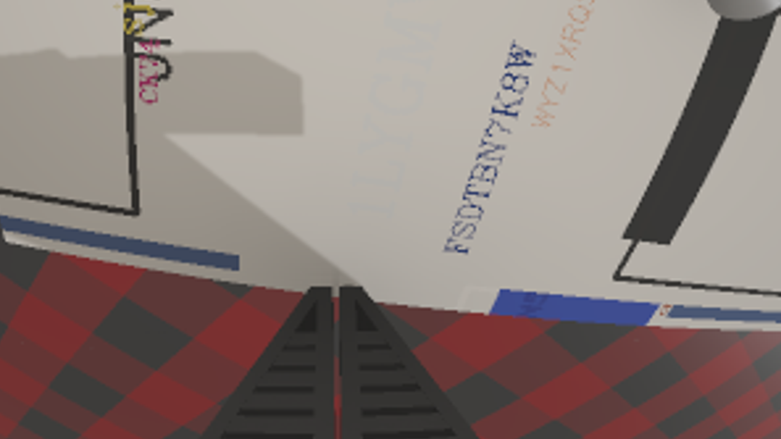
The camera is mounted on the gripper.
fingertip-to-spot at pixel <732, 366> distance - 0.181 m.
